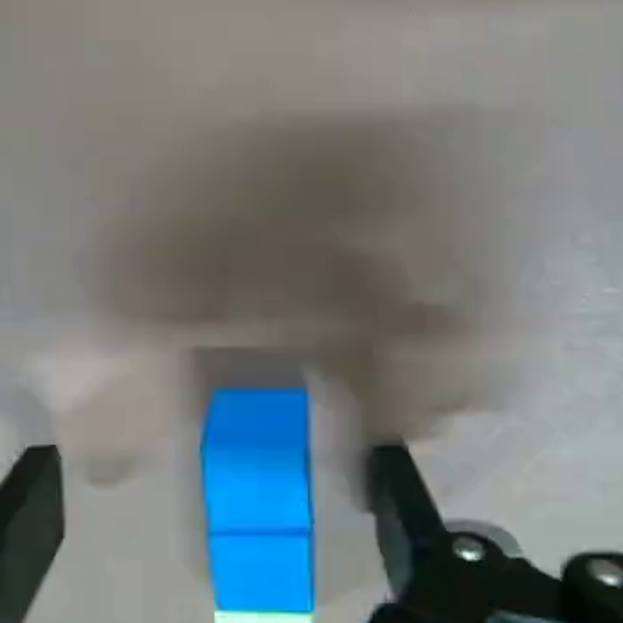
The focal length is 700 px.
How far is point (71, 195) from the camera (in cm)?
13.7
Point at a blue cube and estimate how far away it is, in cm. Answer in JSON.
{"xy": [260, 478], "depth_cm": 12.0}
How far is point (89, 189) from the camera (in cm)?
13.6
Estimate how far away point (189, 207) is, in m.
0.135
